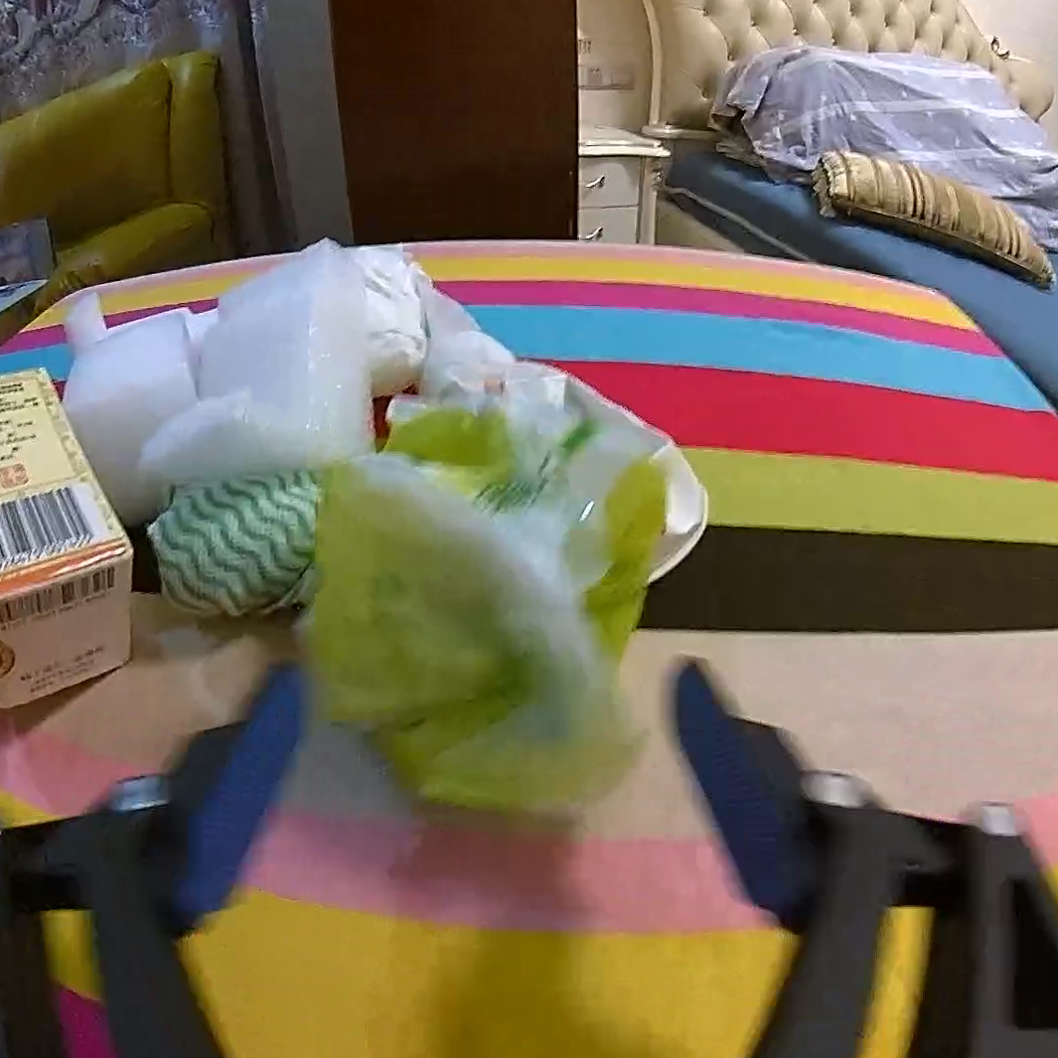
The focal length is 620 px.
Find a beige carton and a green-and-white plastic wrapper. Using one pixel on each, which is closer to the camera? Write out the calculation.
Beige carton: pixel (40, 549), depth: about 12.6 cm
Green-and-white plastic wrapper: pixel (481, 558), depth: about 10.5 cm
Depths: 10.5 < 12.6
Closer: green-and-white plastic wrapper
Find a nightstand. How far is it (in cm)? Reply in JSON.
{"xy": [619, 164], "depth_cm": 137.7}
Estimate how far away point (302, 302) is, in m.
0.187
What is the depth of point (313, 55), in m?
1.121
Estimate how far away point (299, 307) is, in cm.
18.6
